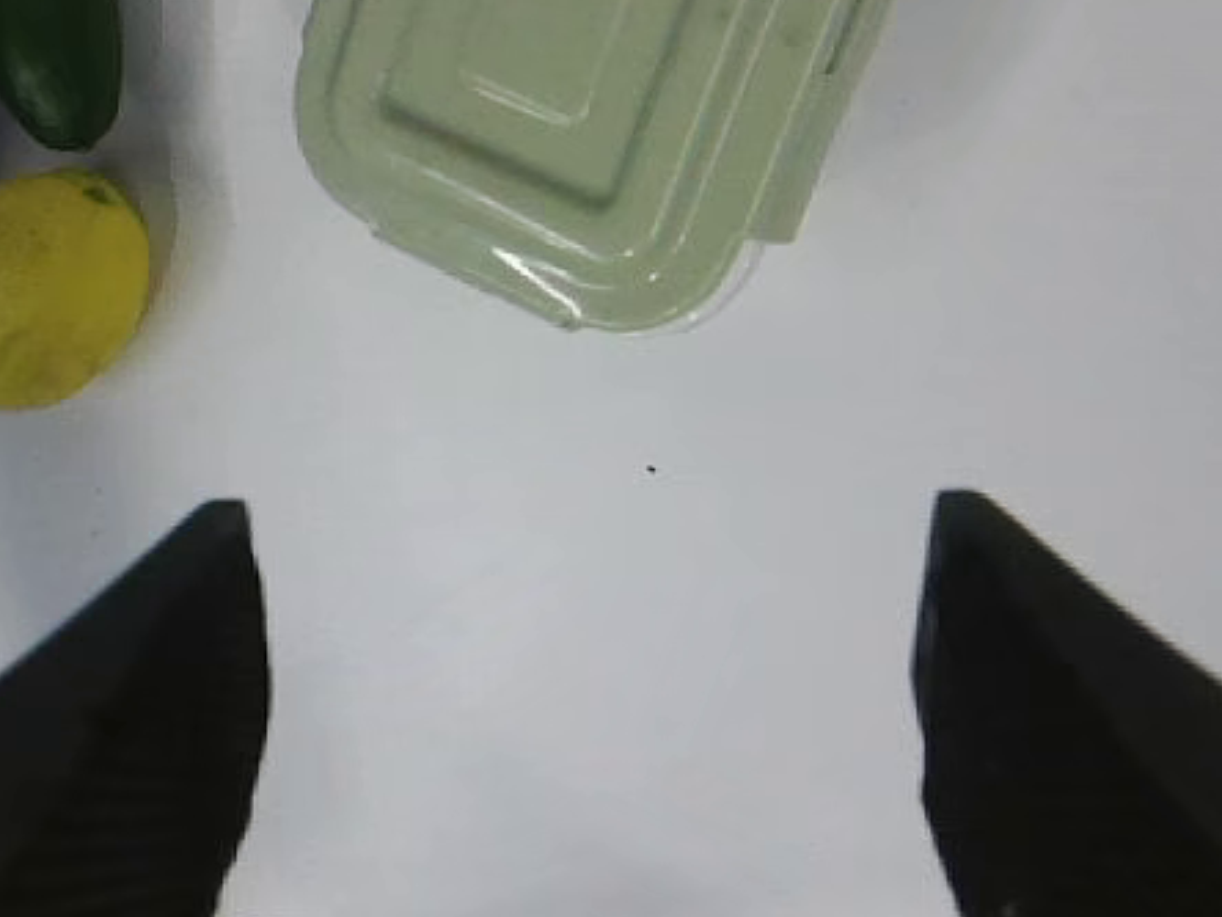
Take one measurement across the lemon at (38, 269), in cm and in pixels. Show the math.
Real size ≈ 5.8 cm
Edge pixels: (38, 177), (38, 406)
Size in the image = 406 - 177 = 229 px
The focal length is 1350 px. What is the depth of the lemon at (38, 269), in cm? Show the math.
Distance from the camera = focal length × real size / size in the image = 1350 × 5.8 / 229 = 34.2 cm
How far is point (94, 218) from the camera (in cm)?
33.3
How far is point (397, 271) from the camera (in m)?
0.335
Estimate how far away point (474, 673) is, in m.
0.342
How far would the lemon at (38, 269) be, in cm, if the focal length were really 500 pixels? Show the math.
Distance from the camera = focal length × real size / size in the image = 500 × 5.8 / 229 = 12.7 cm
